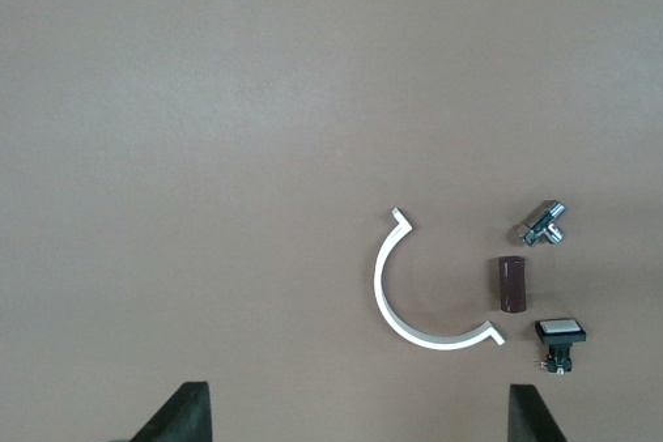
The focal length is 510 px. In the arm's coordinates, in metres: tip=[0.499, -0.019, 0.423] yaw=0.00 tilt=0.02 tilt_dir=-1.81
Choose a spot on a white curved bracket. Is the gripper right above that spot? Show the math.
White curved bracket: at (441, 343)
Spot straight below the gripper: (384, 234)
Offset right in the picture ≈ 0.063 m
Offset up in the picture ≈ -0.126 m
Picture right, in the arm's axes = (cos(yaw), sin(yaw)) = (cos(0.00), sin(0.00)) = (1.000, 0.000)
Picture up, in the arm's axes = (-sin(yaw), cos(yaw)) = (0.000, 1.000)
Move = offset right · picture right + offset up · picture up = 0.063 · (1.000, 0.000) + (-0.126) · (0.000, 1.000) = (0.063, -0.126) m
New position = tip + move = (0.499, -0.019) + (0.063, -0.126) = (0.562, -0.145) m
Distance to move = √(0.063² + (-0.126)²) = 0.141 m
Lined up (within 0.02 m)? 0.141 ≥ 0.02, so no
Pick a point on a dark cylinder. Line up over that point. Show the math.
Dark cylinder: at (510, 267)
Spot straight below the gripper: (384, 234)
Offset right in the picture ≈ 0.141 m
Offset up in the picture ≈ -0.037 m
Picture right, in the arm's axes = (cos(yaw), sin(yaw)) = (cos(0.00), sin(0.00)) = (1.000, 0.000)
Picture up, in the arm's axes = (-sin(yaw), cos(yaw)) = (0.000, 1.000)
Move = offset right · picture right + offset up · picture up = 0.141 · (1.000, 0.000) + (-0.037) · (0.000, 1.000) = (0.141, -0.037) m
New position = tip + move = (0.499, -0.019) + (0.141, -0.037) = (0.640, -0.056) m
Distance to move = √(0.141² + (-0.037)²) = 0.146 m
Already lined up (within 0.02 m)? 0.146 ≥ 0.02, so no
